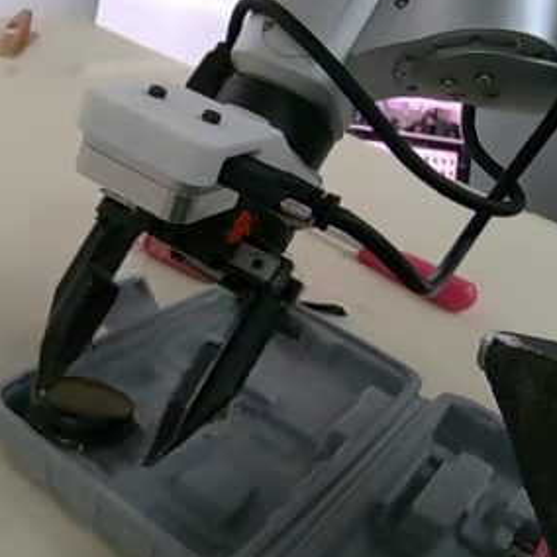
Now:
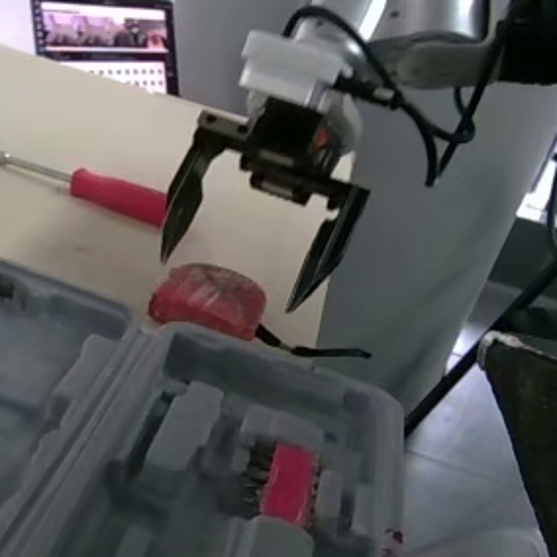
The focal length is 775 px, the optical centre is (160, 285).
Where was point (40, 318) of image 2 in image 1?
[323, 362]
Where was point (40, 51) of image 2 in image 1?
hidden
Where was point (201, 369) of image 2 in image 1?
[472, 444]
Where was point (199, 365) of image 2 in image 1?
[470, 440]
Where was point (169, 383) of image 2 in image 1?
[438, 449]
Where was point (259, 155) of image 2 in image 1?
moved
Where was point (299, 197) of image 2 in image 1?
moved
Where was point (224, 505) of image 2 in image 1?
out of view
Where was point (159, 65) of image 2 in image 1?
[453, 156]
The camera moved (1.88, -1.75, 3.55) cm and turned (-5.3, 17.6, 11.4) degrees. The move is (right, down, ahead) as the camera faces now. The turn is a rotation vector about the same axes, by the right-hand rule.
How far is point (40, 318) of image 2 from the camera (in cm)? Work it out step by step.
In image 1: (323, 362)
Lens distortion: small
Corrected for the turn = (323, 362) rotated by (5.3, -17.6, -11.4) degrees = (88, 280)
Parallax in x = 88 − 40 = 48 px
Pixels from centre = 88 − 160 = -72 px
Depth = (focal length × move right − pixels from centre × move ahead) ÷ parallax = (775 × 1.88 − (-72) × 3.55) ÷ 48 = (1457 − (-255.6)) ÷ 48 = 1712.6 ÷ 48 = 35.7 cm
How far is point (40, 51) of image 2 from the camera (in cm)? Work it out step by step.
In image 1: hidden, so can't triangulate
Estimated depth ≈ 103.5 cm
